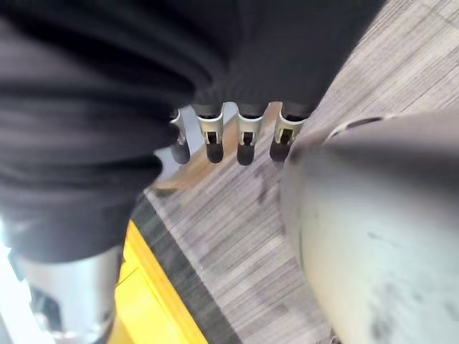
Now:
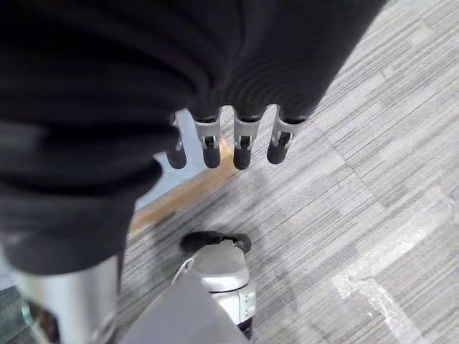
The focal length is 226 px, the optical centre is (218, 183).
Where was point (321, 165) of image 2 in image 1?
[440, 37]
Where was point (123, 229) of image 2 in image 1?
on the gripper
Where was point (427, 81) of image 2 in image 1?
out of view
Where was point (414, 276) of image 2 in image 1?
out of view
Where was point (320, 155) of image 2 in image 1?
[438, 24]
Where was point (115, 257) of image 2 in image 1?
on the gripper
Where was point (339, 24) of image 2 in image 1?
on the gripper
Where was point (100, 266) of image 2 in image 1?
on the gripper
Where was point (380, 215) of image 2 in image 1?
out of view
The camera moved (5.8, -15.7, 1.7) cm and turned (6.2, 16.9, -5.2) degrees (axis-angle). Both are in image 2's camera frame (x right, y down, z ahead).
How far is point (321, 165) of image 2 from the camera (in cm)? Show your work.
Match in image 1: (440, 37)
Lens distortion: too large to triangulate
Estimated depth: about 55.9 cm
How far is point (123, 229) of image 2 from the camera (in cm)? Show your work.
Match in image 1: it moves with the camera, so can't triangulate
Estimated depth: about 6.7 cm
